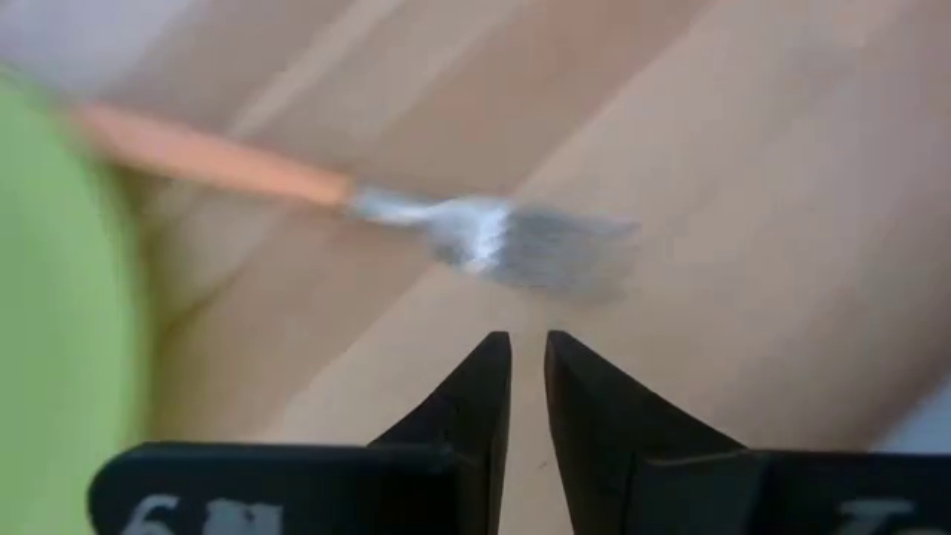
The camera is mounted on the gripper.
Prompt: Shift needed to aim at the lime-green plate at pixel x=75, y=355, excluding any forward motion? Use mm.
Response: Left 158 mm and down 33 mm.

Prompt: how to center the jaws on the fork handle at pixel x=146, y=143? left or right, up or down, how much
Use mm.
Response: Left 138 mm and up 40 mm.

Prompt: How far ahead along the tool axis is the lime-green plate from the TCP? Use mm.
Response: Approx. 55 mm.

